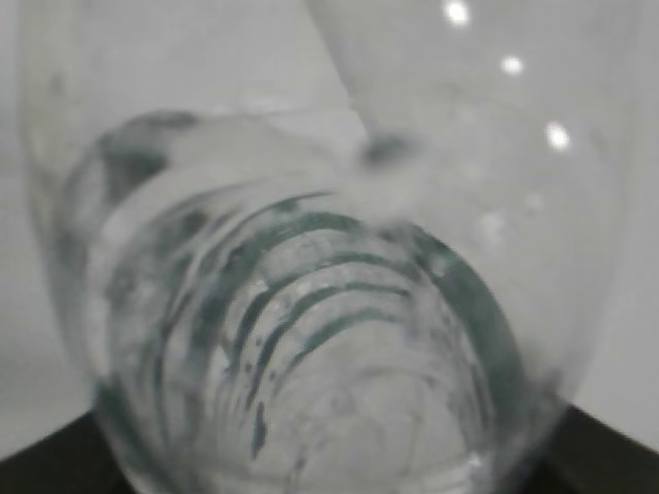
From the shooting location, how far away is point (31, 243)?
0.679 ft

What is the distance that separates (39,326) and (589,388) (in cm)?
36.6

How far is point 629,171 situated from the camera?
35.6cm

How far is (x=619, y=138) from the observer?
1.174 ft

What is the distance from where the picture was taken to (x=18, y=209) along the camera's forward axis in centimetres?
21.1

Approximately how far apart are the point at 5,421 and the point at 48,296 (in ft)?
0.163

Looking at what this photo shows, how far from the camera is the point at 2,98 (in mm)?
236

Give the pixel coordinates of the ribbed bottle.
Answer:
(309, 309)

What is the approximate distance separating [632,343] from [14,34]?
0.430m

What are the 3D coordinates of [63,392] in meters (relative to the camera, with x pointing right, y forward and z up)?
(-0.097, 0.183, -0.059)

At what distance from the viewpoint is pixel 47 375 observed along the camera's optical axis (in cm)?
18.3

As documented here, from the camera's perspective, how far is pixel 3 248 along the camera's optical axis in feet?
0.646

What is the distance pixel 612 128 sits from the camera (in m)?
0.359

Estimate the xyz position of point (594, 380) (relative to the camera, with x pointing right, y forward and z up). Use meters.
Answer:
(0.195, 0.379, -0.113)

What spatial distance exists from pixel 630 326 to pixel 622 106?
0.515 ft
